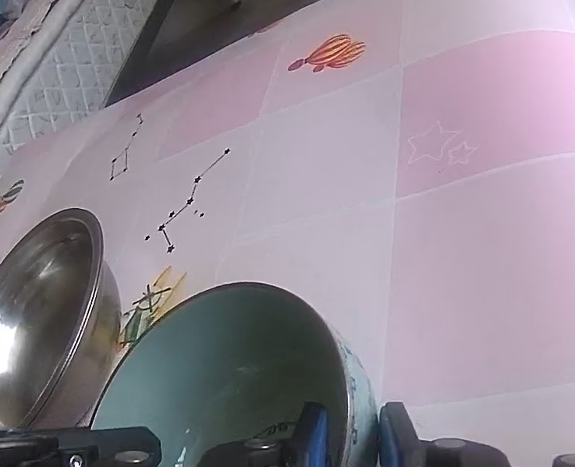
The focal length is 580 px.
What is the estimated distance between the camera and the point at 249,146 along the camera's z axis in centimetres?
36.3

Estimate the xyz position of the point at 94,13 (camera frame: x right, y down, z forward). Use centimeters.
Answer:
(-44.7, -50.5, 122.2)

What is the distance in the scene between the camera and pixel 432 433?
18.9cm

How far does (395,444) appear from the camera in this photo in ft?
0.343

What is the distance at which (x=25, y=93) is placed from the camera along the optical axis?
1.013 meters

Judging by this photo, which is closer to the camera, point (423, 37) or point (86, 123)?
point (423, 37)

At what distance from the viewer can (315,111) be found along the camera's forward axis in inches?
13.50

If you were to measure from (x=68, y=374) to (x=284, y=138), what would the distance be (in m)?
0.181

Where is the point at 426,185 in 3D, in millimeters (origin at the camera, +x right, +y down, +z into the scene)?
(62, -22, 257)

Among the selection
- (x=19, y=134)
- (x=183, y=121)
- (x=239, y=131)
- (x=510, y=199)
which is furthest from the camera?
(x=19, y=134)

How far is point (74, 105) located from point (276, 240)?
0.980 metres

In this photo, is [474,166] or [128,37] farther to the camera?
[128,37]

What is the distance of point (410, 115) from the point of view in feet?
0.956

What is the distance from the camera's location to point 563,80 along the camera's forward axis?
24.8 centimetres

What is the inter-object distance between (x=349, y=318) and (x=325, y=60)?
7.88 inches

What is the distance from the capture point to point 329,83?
352 millimetres

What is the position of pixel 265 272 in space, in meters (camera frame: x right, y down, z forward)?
(-0.011, 0.019, 0.287)

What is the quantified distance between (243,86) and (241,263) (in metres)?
0.171

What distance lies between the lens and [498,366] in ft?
0.620

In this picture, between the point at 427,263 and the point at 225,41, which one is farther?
the point at 225,41

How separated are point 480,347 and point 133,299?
0.219 m

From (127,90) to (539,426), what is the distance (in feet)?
4.128

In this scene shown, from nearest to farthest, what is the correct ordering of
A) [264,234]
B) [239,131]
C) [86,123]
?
[264,234] → [239,131] → [86,123]
